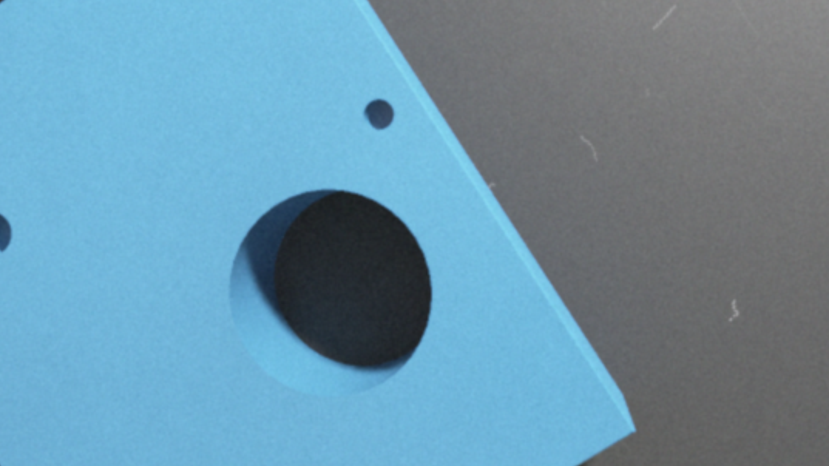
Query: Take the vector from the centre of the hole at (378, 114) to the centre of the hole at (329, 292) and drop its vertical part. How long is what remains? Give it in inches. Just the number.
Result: 1.8
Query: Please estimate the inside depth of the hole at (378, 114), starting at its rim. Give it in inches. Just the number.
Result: 0.2
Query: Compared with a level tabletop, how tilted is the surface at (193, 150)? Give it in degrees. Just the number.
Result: 0
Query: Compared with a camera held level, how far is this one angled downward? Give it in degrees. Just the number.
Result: 81
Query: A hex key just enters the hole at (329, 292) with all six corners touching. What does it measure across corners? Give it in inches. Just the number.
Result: 2.0
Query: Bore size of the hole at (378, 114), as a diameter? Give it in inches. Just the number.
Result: 0.3
